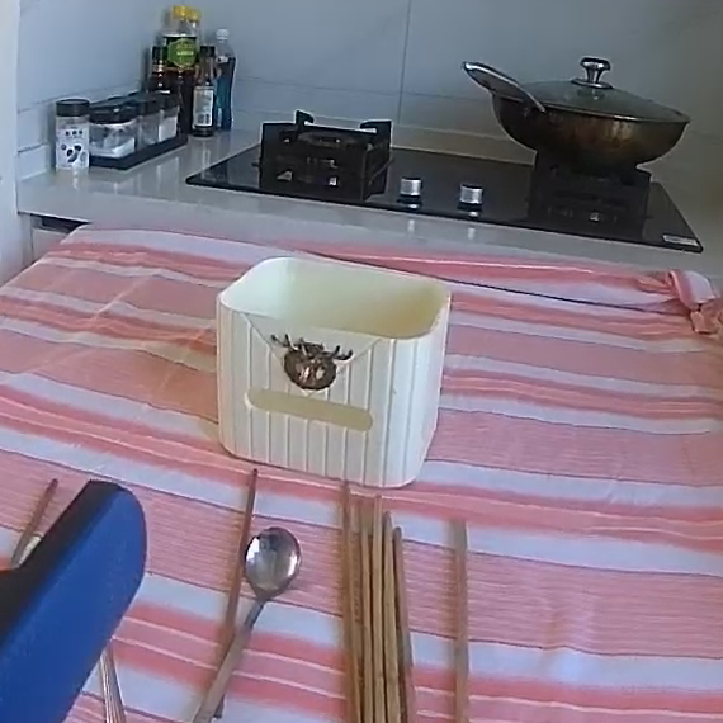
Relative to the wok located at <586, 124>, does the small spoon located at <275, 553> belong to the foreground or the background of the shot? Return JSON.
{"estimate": "the foreground"}
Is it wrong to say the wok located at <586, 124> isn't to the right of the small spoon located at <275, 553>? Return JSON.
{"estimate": "yes"}
